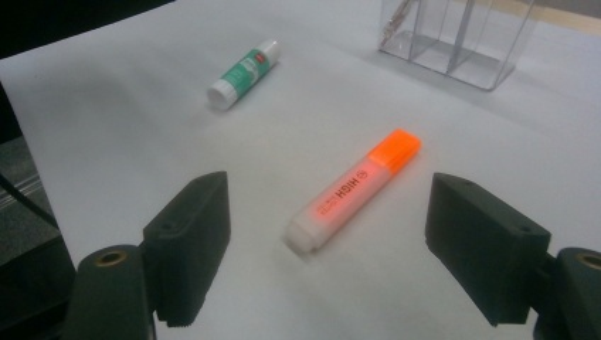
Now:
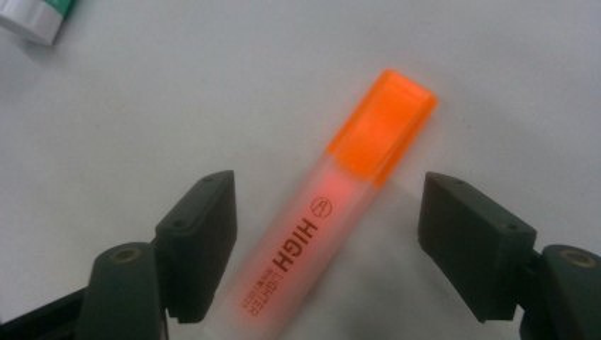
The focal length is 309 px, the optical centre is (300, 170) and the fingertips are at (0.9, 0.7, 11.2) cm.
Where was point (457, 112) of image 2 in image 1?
[433, 153]
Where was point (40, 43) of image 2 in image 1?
[221, 108]
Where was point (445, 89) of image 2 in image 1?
[427, 142]
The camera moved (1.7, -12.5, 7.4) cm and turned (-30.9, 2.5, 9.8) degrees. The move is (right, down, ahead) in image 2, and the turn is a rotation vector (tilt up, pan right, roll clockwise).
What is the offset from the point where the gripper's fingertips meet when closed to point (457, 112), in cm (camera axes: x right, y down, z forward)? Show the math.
In image 1: (433, 153)
Lens distortion: small
Without the rotation = (433, 153) rotated by (30.9, -2.5, -9.8) degrees = (423, -65)
Parallax in y = -65 - 112 = -177 px
Pixels from centre = -65 - 170 = -235 px
Depth = (focal length · move down - pixels from centre · move ahead) / parallax = (309 · (-12.5) - (-235) · 7.4) / (-177) = (-3862.5 - (-1739)) / (-177) = -2123.5 / (-177) = 12.0 cm
Right of the camera = (x - centre x) · depth / focal length = (457 - 300) · 12.0 / 309 = 6.1 cm
Down from the camera = (y - centre y) · depth / focal length = (112 - 170) · 12.0 / 309 = -2.3 cm
From the fingertips = (right, down, depth) - fingertips = (6.1, -2.3, 12.0) - (0.9, 0.7, 11.2) = (5.2, -3.0, 0.8) cm
Between the fingers? no
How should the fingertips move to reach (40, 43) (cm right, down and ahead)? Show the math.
In image 1: (221, 108)
Lens distortion: small
Without the rotation = (221, 108) rotated by (30.9, -2.5, -9.8) degrees = (149, -89)
Parallax in y = -89 - 43 = -132 px
Pixels from centre = -89 - 170 = -259 px
Depth = (focal length · move down - pixels from centre · move ahead) / parallax = (309 · (-12.5) - (-259) · 7.4) / (-132) = (-3862.5 - (-1916.6)) / (-132) = -1945.9 / (-132) = 14.7 cm
Right of the camera = (x - centre x) · depth / focal length = (40 - 300) · 14.7 / 309 = -12.4 cm
Down from the camera = (y - centre y) · depth / focal length = (43 - 170) · 14.7 / 309 = -6.0 cm
From the fingertips = (right, down, depth) - fingertips = (-12.4, -6.0, 14.7) - (0.9, 0.7, 11.2) = (-13.3, -6.7, 3.5) cm
Between the fingers? no
